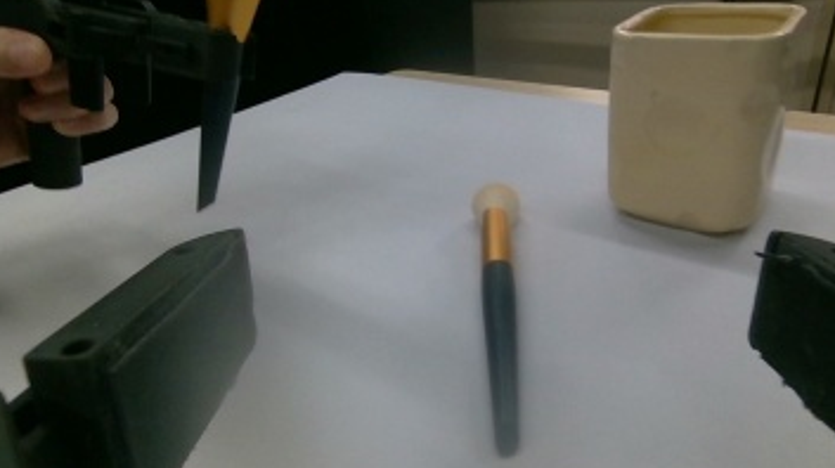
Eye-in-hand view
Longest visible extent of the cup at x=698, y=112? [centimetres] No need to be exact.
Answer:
about 13 cm
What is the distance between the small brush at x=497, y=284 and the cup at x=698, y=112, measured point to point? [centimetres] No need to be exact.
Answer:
about 13 cm
